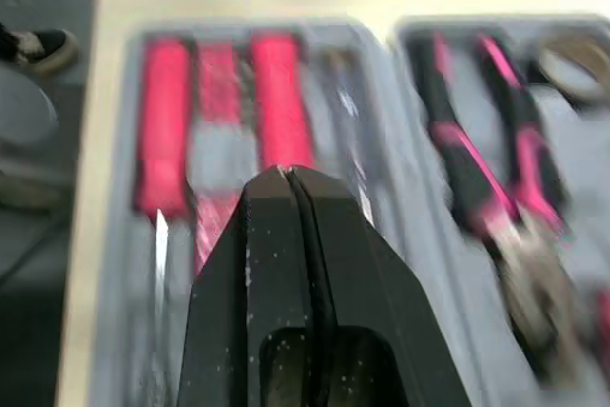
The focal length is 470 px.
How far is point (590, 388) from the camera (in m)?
0.16
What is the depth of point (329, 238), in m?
0.07
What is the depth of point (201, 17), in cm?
26.1
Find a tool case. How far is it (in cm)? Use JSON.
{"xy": [401, 189], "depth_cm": 18.3}
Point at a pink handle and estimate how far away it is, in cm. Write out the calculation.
Pixel: (167, 65)
Edge pixels: (140, 127), (186, 128)
Size in pixels = sqrt((186 - 140)^2 + (128 - 127)^2) = 46 px
True size: about 2.0 cm
Distance = focal length * true size / size in pixels = 470 * 2.0 / 46 = 20.4 cm
